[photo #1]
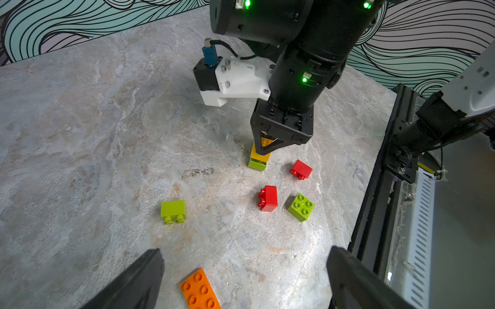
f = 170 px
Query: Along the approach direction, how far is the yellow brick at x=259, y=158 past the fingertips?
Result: 0.216 meters
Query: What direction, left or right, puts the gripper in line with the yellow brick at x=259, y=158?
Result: right
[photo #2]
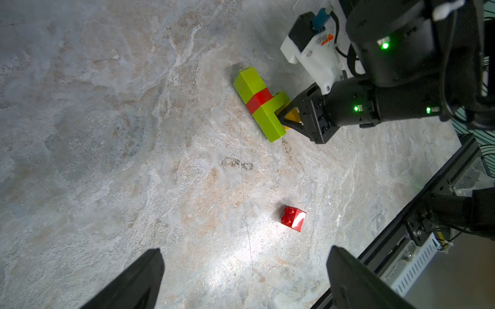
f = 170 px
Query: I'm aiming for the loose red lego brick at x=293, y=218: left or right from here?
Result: right
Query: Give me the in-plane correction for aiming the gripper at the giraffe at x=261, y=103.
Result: right 0.028 meters; up 0.033 meters
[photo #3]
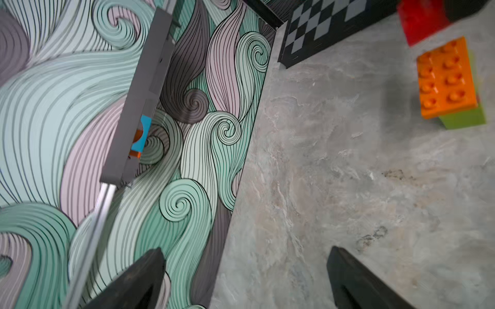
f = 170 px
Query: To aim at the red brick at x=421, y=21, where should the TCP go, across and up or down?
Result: right 0.136 meters; up 0.115 meters
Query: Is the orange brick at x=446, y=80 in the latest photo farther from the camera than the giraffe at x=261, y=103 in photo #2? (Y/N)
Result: N
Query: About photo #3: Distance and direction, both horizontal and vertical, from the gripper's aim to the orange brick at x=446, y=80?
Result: right 0.182 meters; up 0.076 meters
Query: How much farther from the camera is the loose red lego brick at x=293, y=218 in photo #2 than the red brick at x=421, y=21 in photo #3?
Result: 0.152 meters
